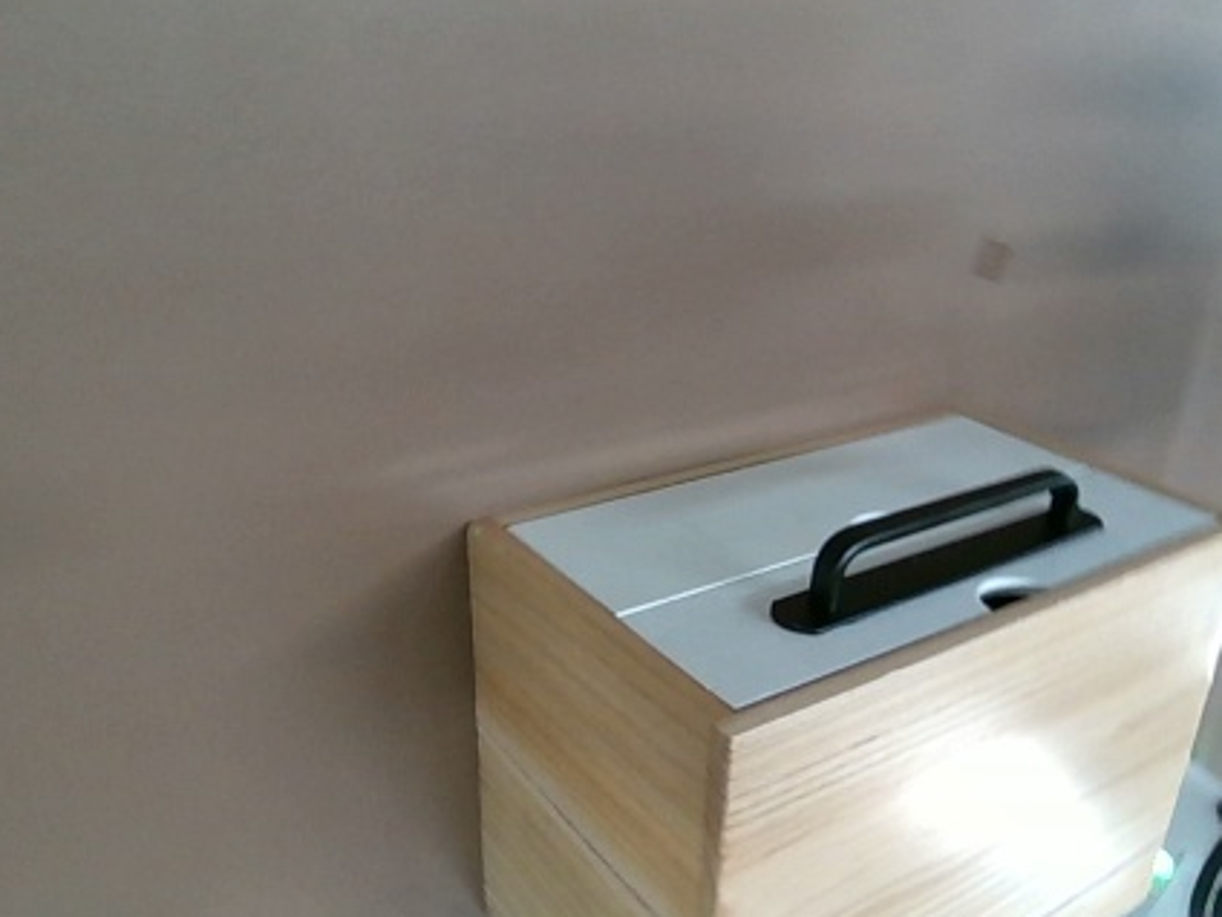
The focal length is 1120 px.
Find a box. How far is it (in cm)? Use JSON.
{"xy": [866, 780], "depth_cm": 44.8}
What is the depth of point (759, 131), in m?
0.56
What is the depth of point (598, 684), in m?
0.47
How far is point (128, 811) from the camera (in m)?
0.49
